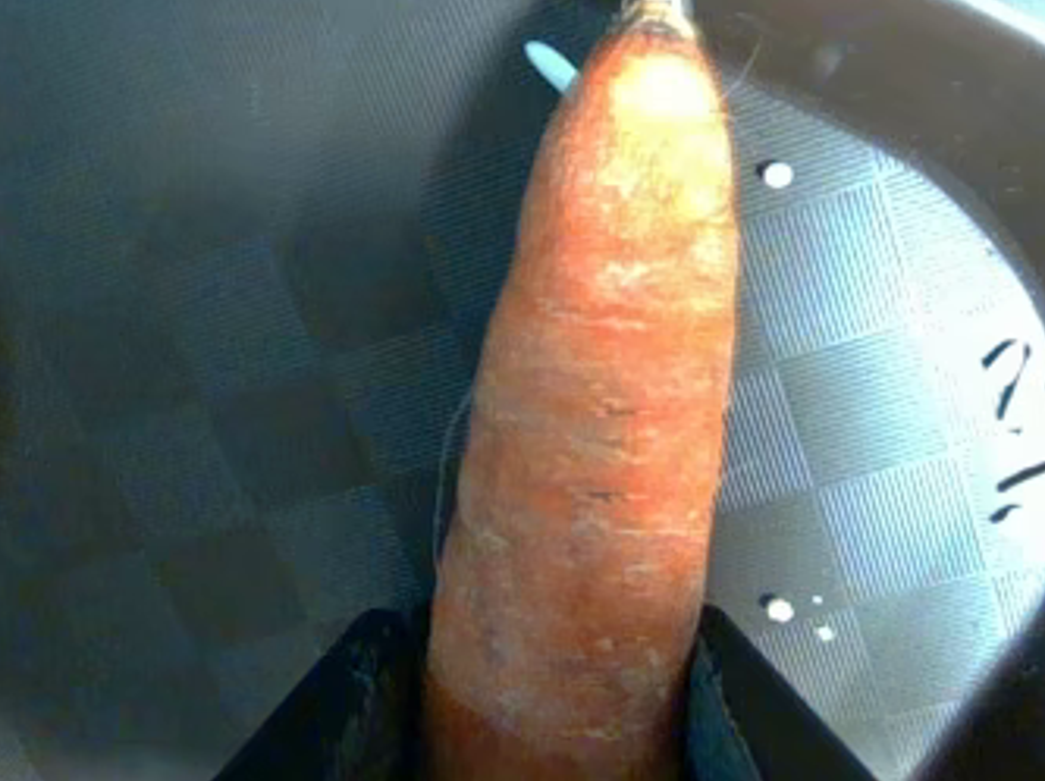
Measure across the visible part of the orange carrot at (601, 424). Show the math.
Physical size ≈ 1.8 cm
Edge pixels: (476, 408), (719, 441)
Size in pixels = √((719 − 476)² + (441 − 408)²) = 245 px
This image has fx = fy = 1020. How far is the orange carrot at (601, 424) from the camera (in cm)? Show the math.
Depth = focal length × physical size / size in pixels = 1020 × 1.8 / 245 = 7.5 cm
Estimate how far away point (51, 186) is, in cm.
8.8
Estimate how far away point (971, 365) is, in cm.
8.4
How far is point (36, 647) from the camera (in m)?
0.10
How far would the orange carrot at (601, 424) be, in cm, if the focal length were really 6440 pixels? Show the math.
Depth = focal length × physical size / size in pixels = 6440 × 1.8 / 245 = 47.3 cm
